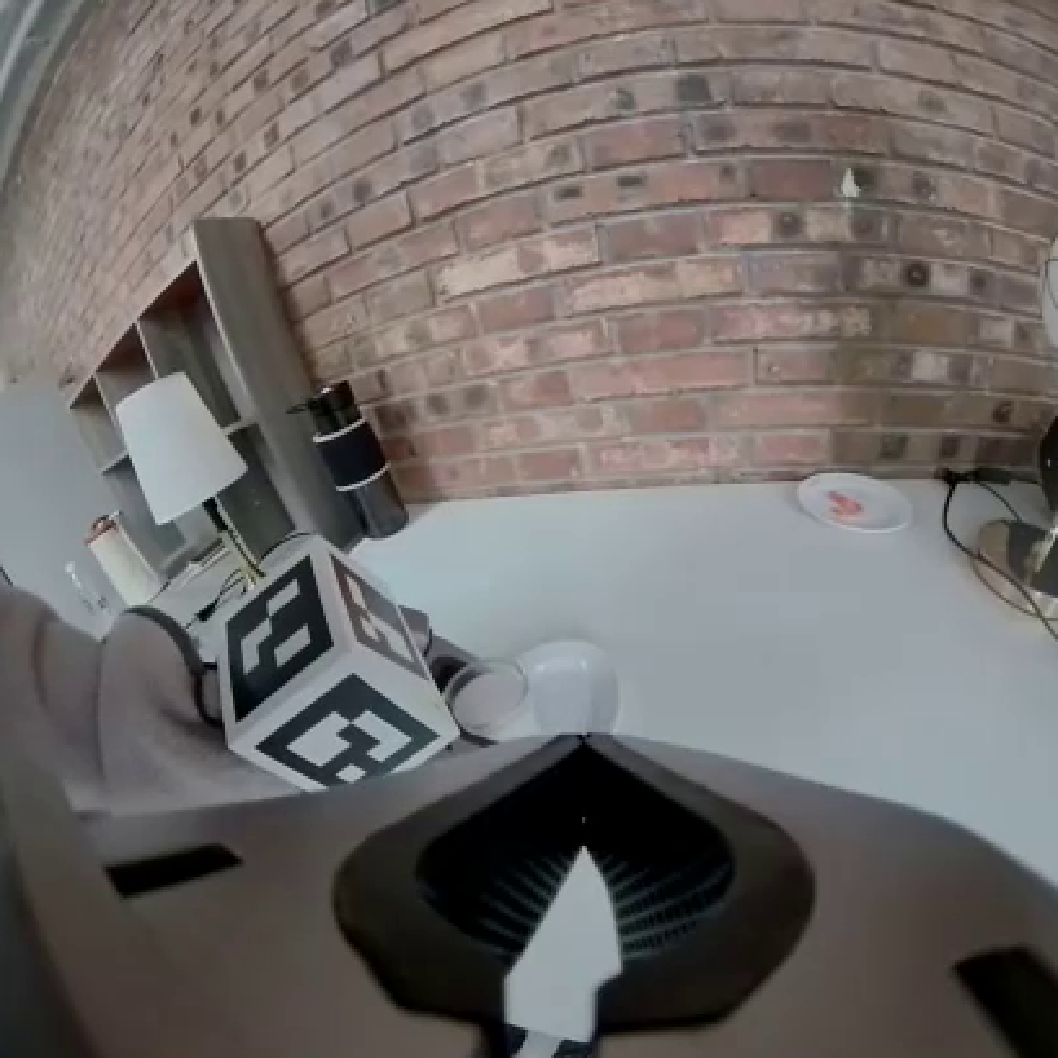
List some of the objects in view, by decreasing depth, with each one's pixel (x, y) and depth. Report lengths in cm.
black cylindrical bottle: [353, 453]; 52.5 cm
white plate: [839, 500]; 46.8 cm
white plate: [572, 684]; 32.8 cm

